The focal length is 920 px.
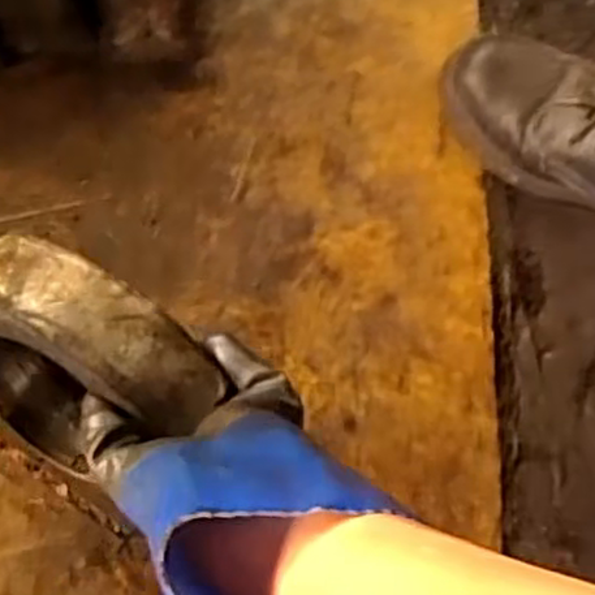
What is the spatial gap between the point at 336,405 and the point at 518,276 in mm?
173

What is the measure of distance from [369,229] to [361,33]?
0.168 meters

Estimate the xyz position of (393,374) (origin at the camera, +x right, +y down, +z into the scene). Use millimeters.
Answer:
(71, 57, 688)

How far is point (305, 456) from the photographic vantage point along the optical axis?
0.401m

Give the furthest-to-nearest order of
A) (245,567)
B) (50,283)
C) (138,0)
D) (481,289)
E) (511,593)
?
(481,289) > (138,0) > (50,283) > (245,567) > (511,593)

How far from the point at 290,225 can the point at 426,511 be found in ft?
0.779

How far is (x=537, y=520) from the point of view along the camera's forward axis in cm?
68.1

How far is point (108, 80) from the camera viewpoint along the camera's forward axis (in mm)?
731

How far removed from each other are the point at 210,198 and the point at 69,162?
11.4 cm

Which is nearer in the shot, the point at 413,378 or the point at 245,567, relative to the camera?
the point at 245,567

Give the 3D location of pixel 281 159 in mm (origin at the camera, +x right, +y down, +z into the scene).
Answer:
(-13, -108, 731)

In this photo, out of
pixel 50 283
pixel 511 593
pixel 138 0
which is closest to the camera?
pixel 511 593

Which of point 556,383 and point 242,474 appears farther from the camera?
point 556,383

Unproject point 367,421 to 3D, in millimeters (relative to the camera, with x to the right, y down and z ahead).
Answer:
(51, 91, 681)

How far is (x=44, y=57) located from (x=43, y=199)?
11.4 centimetres

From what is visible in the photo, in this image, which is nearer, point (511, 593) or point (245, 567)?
point (511, 593)

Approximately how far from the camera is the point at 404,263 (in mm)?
714

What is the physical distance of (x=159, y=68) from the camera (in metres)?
0.740

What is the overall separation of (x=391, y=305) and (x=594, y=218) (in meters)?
0.176

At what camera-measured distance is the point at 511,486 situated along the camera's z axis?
68.3 centimetres

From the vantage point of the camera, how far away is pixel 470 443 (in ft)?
2.252

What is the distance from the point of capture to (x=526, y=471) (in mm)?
682

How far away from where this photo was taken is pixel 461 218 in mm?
725
